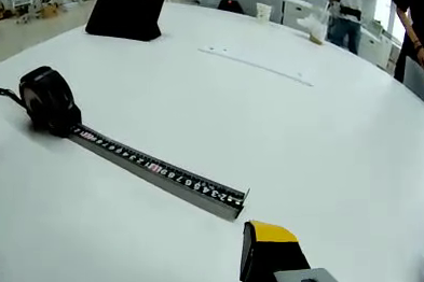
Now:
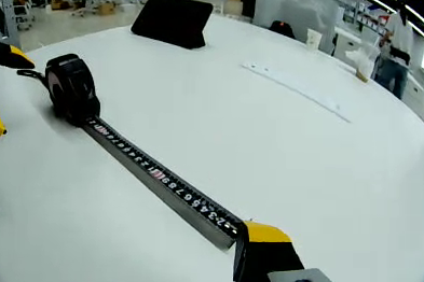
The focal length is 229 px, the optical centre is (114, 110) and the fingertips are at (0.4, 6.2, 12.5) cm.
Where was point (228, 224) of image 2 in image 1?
[230, 197]
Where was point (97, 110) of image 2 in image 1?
[79, 117]
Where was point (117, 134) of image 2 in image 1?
[104, 137]
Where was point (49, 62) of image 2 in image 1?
[22, 79]
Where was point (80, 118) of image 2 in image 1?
[64, 129]
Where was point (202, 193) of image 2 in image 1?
[199, 176]
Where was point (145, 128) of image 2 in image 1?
[129, 125]
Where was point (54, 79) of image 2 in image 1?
[31, 94]
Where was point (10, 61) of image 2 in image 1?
out of view
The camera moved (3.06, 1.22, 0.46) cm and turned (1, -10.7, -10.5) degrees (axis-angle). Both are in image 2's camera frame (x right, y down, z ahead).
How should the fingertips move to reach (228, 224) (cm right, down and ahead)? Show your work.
Same point in image 1: (230, 197)
Lens distortion: significant, but it mostly cancels in the depth
Corrected for the turn = (230, 197) rotated by (-1, 10.7, 10.5) degrees = (269, 239)
Shift in x = 269 − 228 = 41 px
Pixels from centre = 269 − 114 = 155 px
Depth = (focal length × move right − pixels from centre × move ahead) / shift = (229 × 3.06 − 155 × 0.46) / 41 = (700.74 − 71.3) / 41 = 629.44 / 41 = 15.4 cm
Right of the camera ≈ 9.4 cm
Down from the camera ≈ 9.4 cm
From the fingertips = (right, down, depth) − fingertips = (9.4, 9.4, 15.4) − (0.4, 6.2, 12.5) = (9.0, 3.2, 2.9) cm
Is that point where the fingertips would close? no
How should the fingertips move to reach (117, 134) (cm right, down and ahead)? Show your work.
Same point in image 1: (104, 137)
Lens distortion: small
Corrected for the turn = (104, 137) rotated by (-1, 10.7, 10.5) degrees = (142, 143)
Shift in x = 142 − 117 = 25 px
Pixels from centre = 142 − 114 = 28 px
Depth = (focal length × move right − pixels from centre × move ahead) / shift = (229 × 3.06 − 28 × 0.46) / 25 = (700.74 − 12.88) / 25 = 687.86 / 25 = 27.5 cm
Right of the camera = (x − centre x) × depth / focal length = (117 − 114) × 27.5 / 229 = 0.4 cm
Down from the camera = (y − centre y) × depth / focal length = (134 − 110) × 27.5 / 229 = 2.9 cm
From the fingertips = (right, down, depth) − fingertips = (0.4, 2.9, 27.5) − (0.4, 6.2, 12.5) = (0.0, -3.3, 15.0) cm
Is that point where the fingertips would close? no
